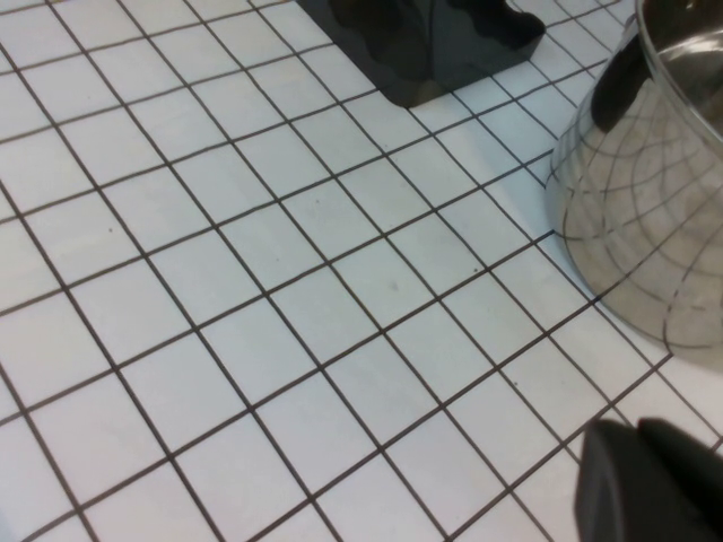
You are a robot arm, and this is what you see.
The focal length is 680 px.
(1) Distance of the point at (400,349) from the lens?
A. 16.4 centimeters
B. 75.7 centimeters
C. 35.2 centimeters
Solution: C.
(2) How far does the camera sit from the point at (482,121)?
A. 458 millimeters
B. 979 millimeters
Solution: A.
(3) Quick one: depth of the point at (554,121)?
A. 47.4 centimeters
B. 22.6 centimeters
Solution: A.
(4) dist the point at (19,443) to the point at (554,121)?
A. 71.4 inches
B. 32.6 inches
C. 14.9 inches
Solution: C.
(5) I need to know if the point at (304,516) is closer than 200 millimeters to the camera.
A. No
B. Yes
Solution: A.
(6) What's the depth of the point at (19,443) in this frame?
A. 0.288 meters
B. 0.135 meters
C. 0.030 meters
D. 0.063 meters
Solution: A.
